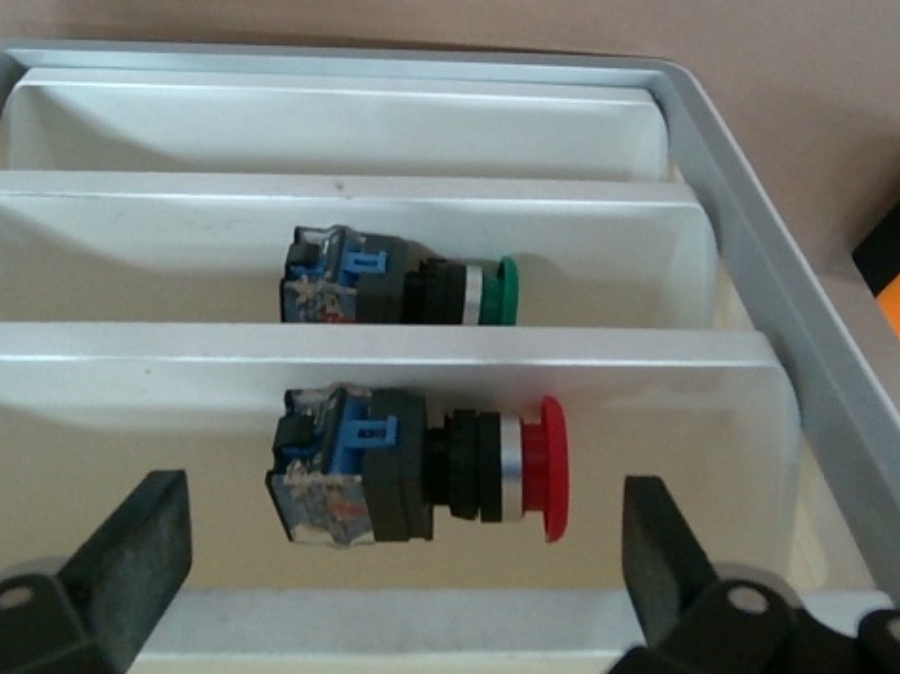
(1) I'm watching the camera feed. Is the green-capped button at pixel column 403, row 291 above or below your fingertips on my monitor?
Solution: above
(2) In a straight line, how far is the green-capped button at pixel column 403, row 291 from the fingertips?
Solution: about 8.7 centimetres
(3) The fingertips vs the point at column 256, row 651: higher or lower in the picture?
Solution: higher
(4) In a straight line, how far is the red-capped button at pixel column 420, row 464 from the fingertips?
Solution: about 2.4 centimetres
